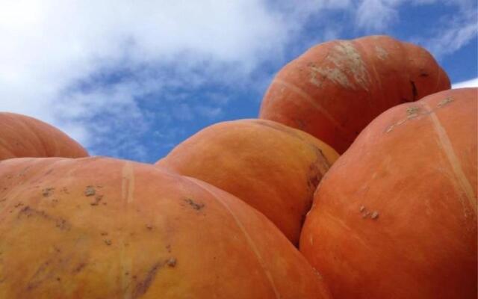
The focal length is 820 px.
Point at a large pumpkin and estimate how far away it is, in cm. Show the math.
Pixel: (350, 85)
Opposite edges: (261, 109), (435, 63)
Apparent span = √((435 - 261)² + (109 - 63)²) = 180 px
Real span ≈ 45.0 cm
Distance from the camera = focal length · real span / apparent span = 820 · 45.0 / 180 = 205.0 cm
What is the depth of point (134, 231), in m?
1.070
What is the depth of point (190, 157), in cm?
157.5
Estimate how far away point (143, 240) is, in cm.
106.1
